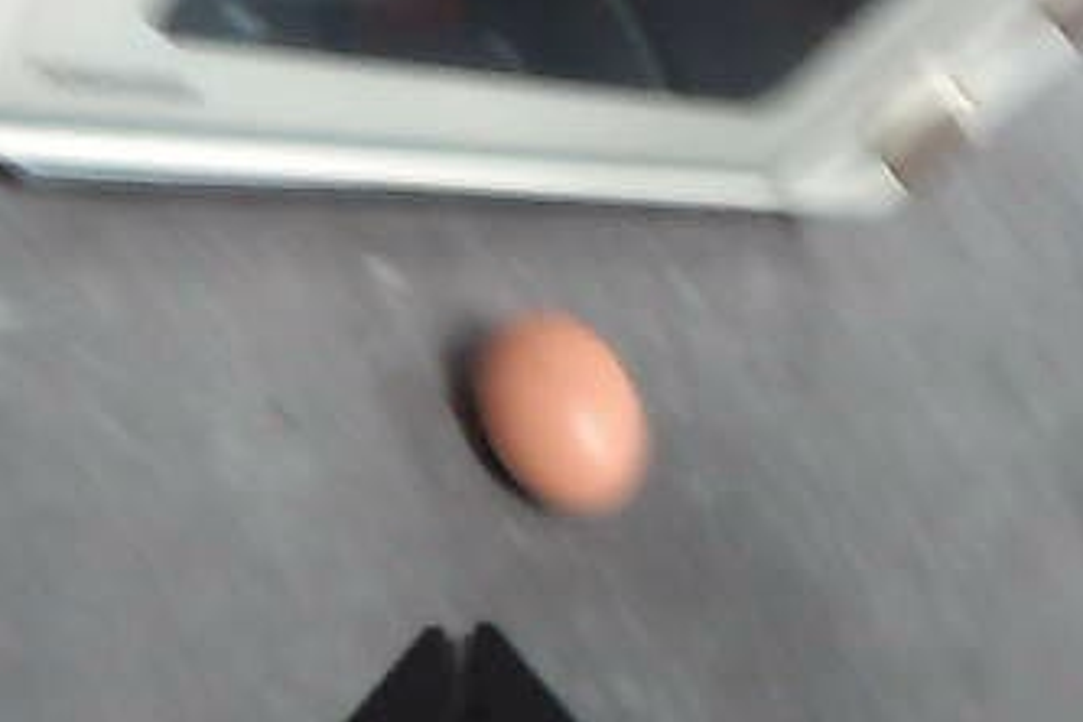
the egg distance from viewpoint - 41.1 centimeters
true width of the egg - 4.5 centimeters
